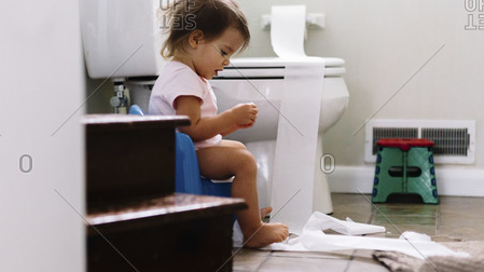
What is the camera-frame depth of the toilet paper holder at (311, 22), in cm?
275.0
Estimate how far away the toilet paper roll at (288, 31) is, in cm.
268.4
